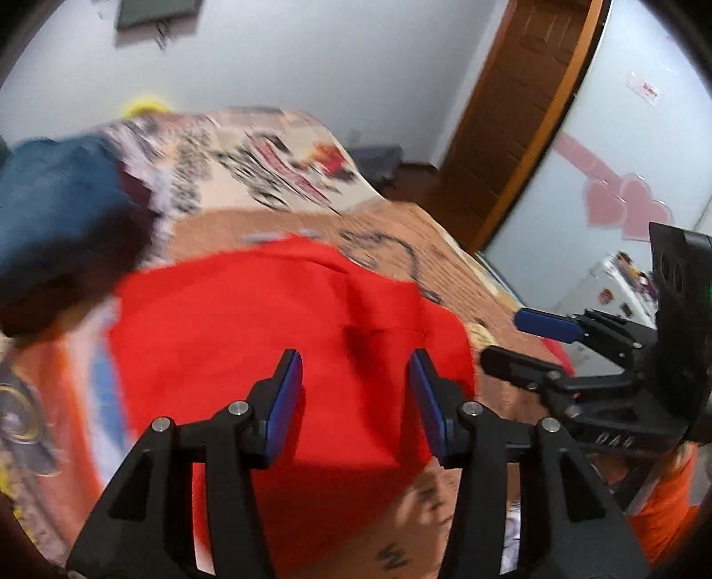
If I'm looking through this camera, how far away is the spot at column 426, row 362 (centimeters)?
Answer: 10.8
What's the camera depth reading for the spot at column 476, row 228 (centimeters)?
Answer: 171.8
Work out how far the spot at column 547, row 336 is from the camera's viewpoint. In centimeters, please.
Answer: 16.8
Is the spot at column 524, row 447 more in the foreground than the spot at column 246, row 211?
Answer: Yes
